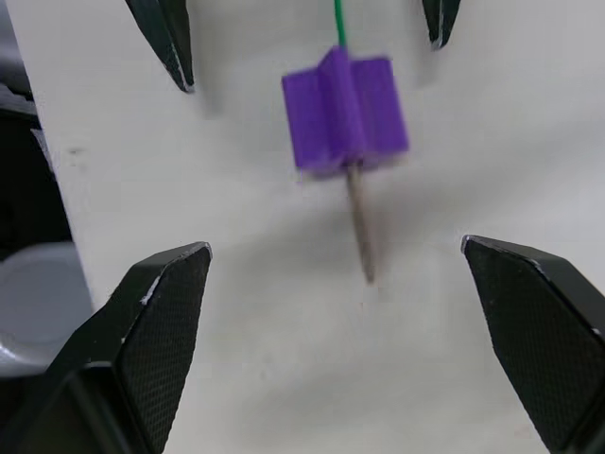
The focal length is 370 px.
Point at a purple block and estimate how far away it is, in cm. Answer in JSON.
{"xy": [345, 118], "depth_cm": 10.8}
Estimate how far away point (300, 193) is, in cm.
12.9
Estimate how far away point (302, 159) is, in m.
0.114
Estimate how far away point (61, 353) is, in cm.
5.7
